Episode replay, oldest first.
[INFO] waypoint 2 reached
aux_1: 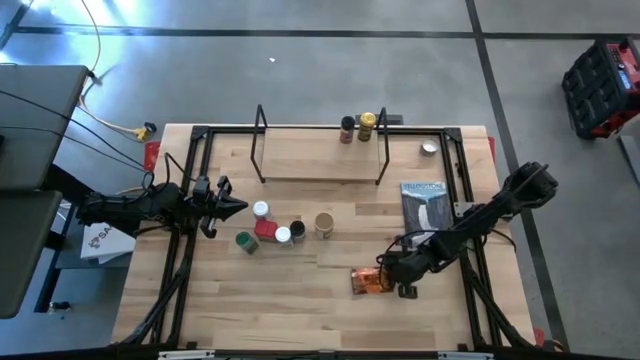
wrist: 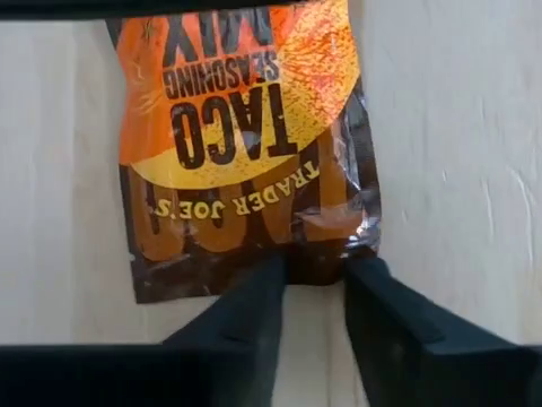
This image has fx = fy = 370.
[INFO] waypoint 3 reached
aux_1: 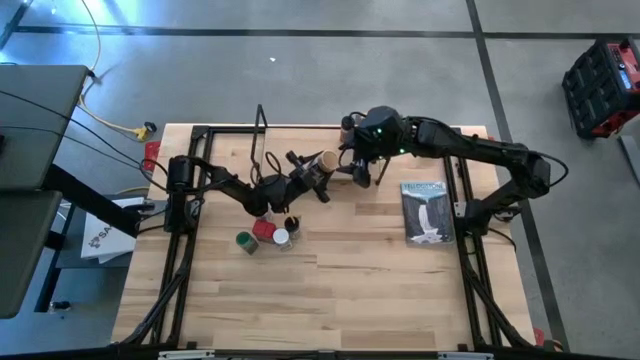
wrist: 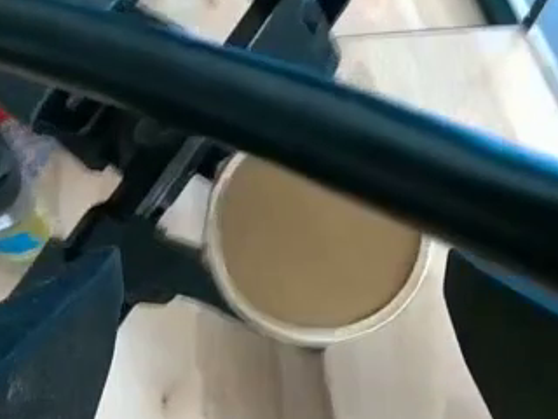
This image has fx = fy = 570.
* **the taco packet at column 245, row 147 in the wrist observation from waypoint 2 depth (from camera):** 0.089 metres
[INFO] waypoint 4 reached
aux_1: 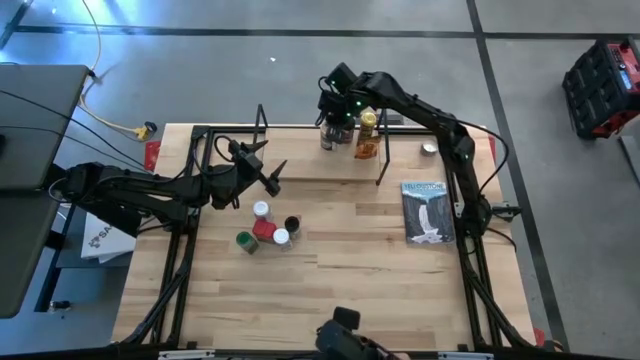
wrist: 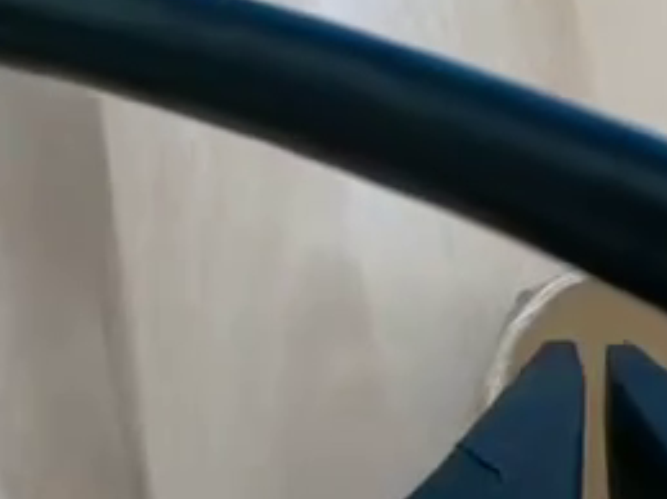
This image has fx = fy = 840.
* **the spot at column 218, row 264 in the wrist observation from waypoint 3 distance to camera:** 0.156 metres
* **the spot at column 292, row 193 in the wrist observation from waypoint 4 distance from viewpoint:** 0.258 metres
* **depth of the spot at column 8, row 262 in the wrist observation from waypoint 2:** 0.098 metres
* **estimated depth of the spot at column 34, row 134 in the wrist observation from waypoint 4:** 0.328 metres
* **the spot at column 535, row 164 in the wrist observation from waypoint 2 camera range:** 0.084 metres
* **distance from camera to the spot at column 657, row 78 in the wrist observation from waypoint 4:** 0.243 metres
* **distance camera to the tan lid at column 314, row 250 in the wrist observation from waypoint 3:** 0.161 metres
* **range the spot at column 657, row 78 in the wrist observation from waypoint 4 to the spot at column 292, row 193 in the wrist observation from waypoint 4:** 0.117 metres
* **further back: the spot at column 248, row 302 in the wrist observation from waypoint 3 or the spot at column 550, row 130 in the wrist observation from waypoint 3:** The spot at column 550, row 130 in the wrist observation from waypoint 3
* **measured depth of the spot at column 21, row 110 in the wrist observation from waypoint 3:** 0.163 metres
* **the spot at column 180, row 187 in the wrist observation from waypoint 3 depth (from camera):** 0.208 metres
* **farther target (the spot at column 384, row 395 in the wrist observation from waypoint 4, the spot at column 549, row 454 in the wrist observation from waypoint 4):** The spot at column 384, row 395 in the wrist observation from waypoint 4
